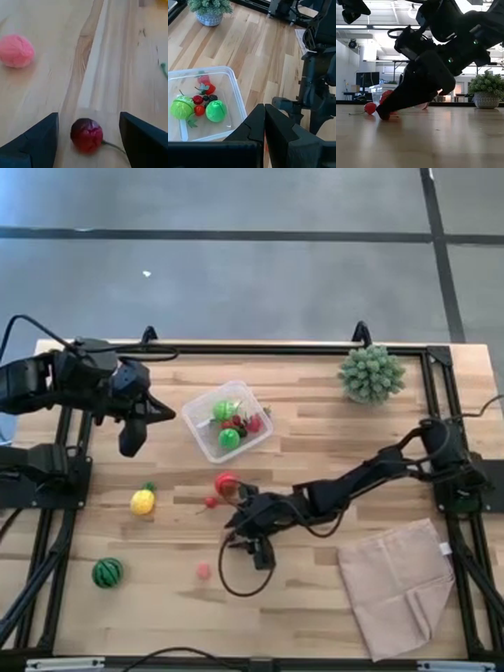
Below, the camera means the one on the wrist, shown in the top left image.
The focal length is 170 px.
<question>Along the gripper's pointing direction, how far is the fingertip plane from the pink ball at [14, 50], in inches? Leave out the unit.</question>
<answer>1.5</answer>
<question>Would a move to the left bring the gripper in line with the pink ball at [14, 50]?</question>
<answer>yep</answer>
